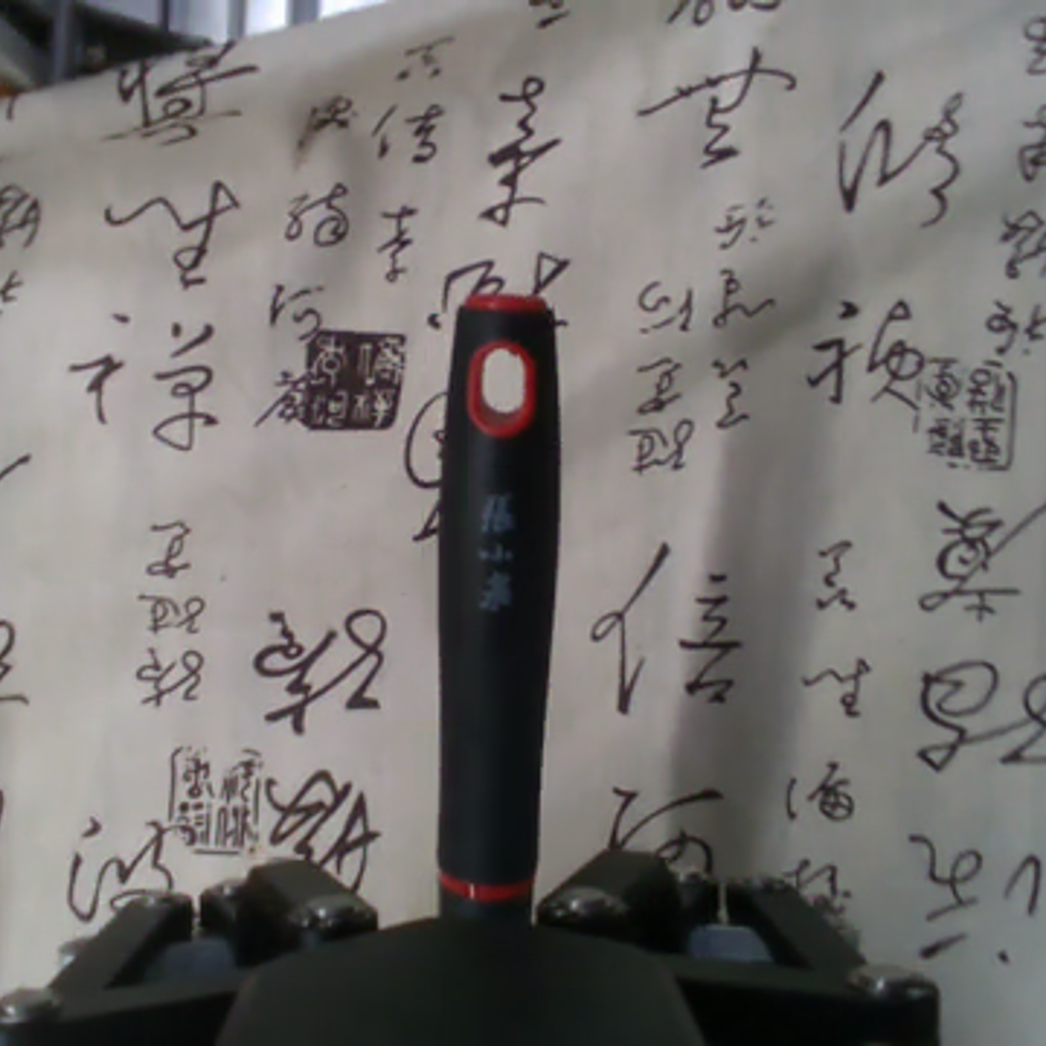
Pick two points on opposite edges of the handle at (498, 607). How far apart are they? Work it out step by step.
Real size ≈ 2.4 cm
Endpoints: (439, 604), (552, 610)
Apparent size = √((552 − 439)² + (610 − 604)²) = 113 px
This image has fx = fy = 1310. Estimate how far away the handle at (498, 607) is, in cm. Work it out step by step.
Depth = focal length × real size / apparent size = 1310 × 2.4 / 113 = 27.8 cm
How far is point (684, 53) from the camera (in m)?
0.39
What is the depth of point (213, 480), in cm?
39.3
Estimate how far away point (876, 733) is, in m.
0.39
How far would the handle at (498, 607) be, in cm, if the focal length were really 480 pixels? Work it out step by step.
Depth = focal length × real size / apparent size = 480 × 2.4 / 113 = 10.2 cm
